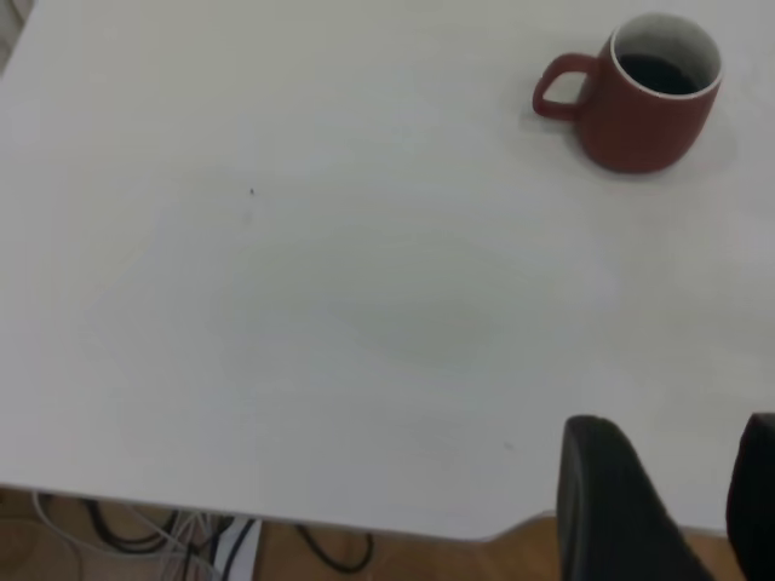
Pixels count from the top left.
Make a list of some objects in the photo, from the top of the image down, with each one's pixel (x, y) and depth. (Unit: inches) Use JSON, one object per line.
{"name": "red mug", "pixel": [675, 103], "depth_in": 19.4}
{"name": "white cable", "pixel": [183, 525], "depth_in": 50.0}
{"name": "black cable", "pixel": [222, 528], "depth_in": 49.9}
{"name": "black cable", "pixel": [153, 542], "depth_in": 49.5}

